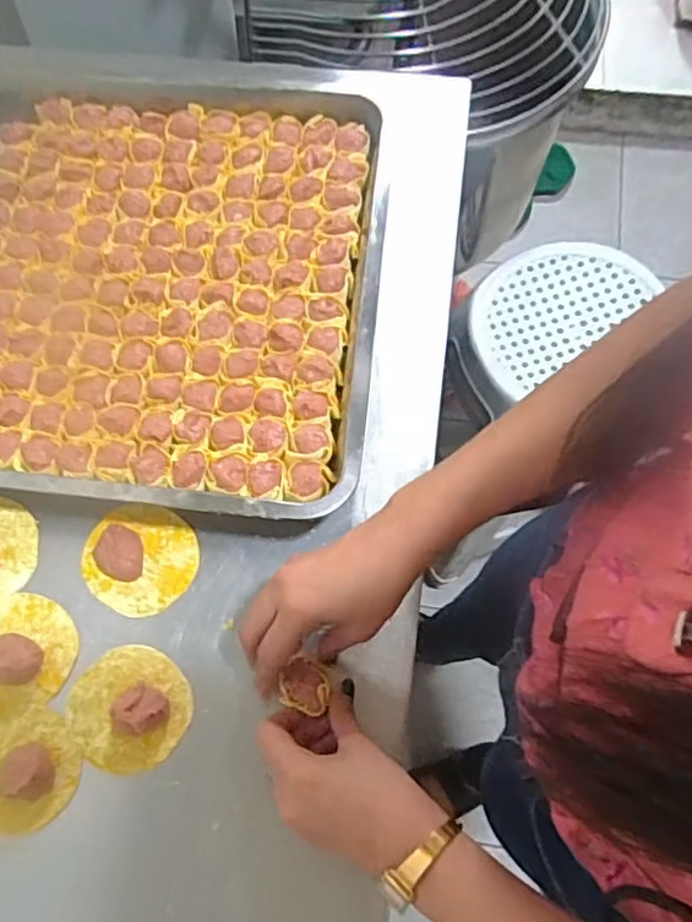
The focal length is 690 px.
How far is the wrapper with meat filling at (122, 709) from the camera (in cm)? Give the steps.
Opposite edges: (129, 645), (129, 775)
True span: about 8.7 cm
Span in the image = 775 - 645 = 130 px
Distance = focal length * true span / span in the image = 690 * 8.7 / 130 = 46.2 cm
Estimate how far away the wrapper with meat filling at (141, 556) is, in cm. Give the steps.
Opposite edges: (81, 560), (200, 560)
True span: about 8.7 cm
Span in the image = 200 - 81 = 119 px
Distance = focal length * true span / span in the image = 690 * 8.7 / 119 = 50.4 cm
